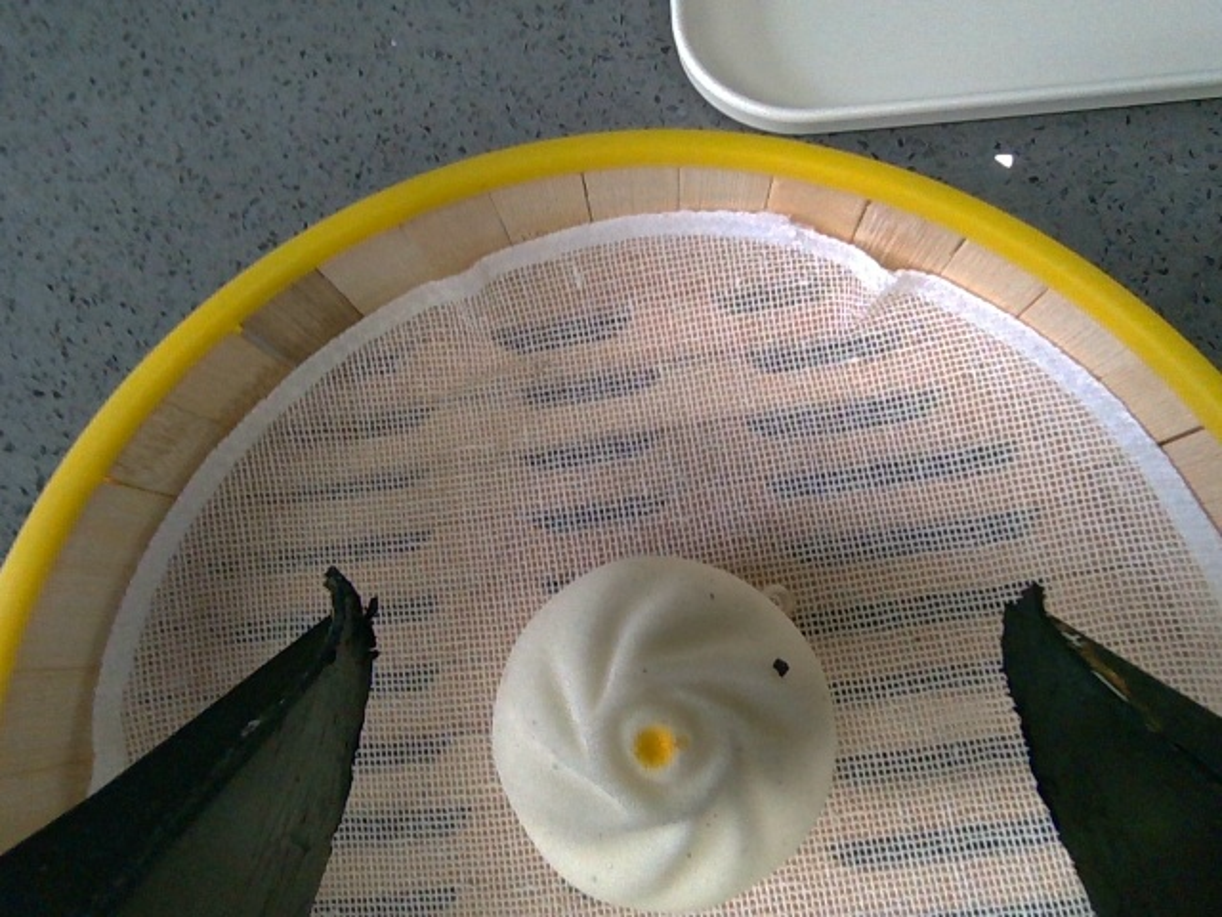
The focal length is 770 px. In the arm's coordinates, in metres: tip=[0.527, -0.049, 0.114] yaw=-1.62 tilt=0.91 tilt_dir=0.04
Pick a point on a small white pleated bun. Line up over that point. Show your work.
Small white pleated bun: pixel (657, 757)
Going straight down, the gripper lands at: (676, 648)
Offset right in the image ≈ -0.003 m
Offset up in the image ≈ -0.015 m
Image right, in the arm's axes = (cos(yaw), sin(yaw)) = (cos(-1.62), sin(-1.62)) = (-0.049, -0.999)
Image up, in the arm's axes = (-sin(yaw), cos(yaw)) = (0.999, -0.049)
Move = offset right · image right + offset up · image up = -0.003 · (-0.049, -0.999) + (-0.015) · (0.999, -0.049) = (-0.015, 0.004) m
New position = tip + move = (0.527, -0.049) + (-0.015, 0.004) = (0.512, -0.045) m
Distance to move = √((-0.015)² + 0.004²) = 0.016 m
Lined up before the move (within 0.02 m)? 0.016 < 0.02, so yes
